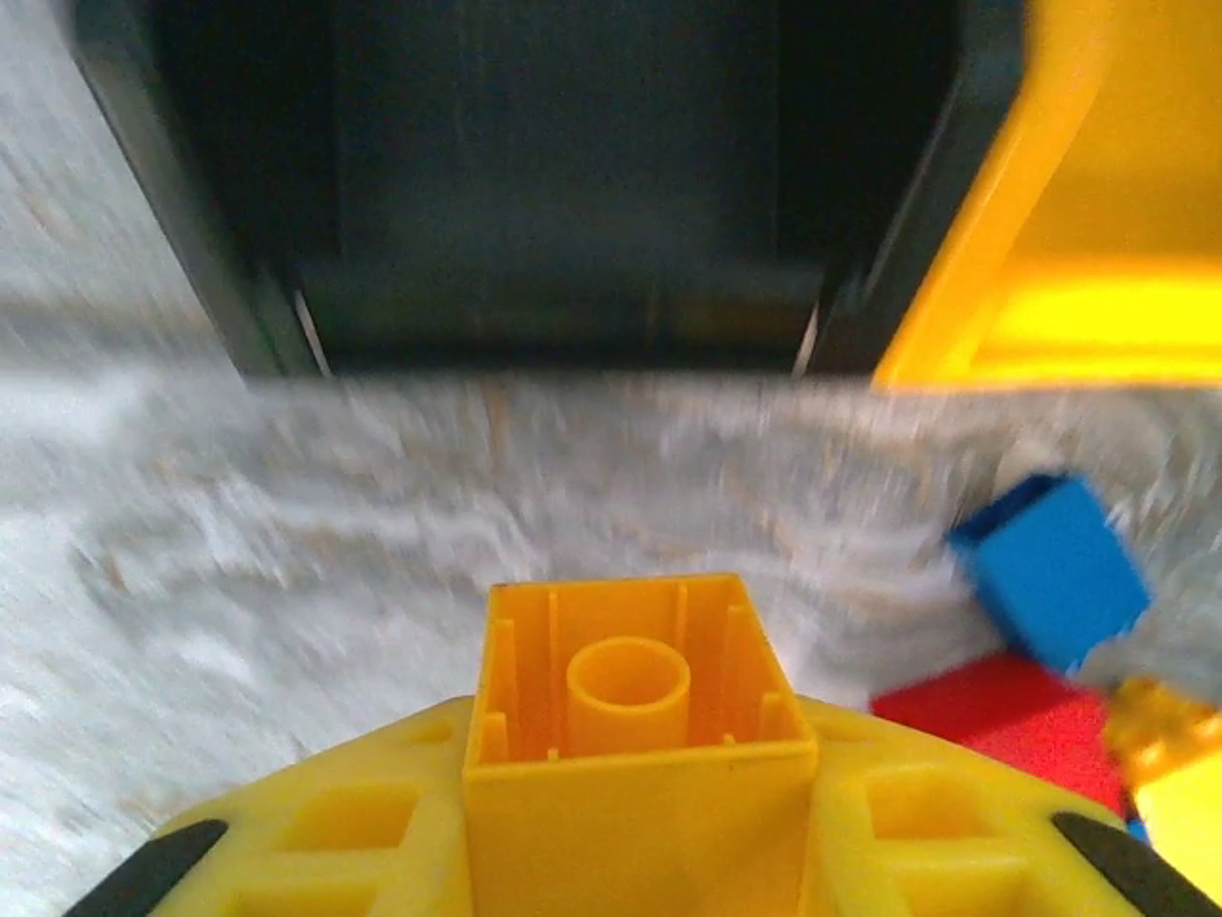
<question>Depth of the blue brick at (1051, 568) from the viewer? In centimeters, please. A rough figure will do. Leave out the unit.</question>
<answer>17</answer>
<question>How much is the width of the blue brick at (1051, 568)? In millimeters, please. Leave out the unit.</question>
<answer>34</answer>
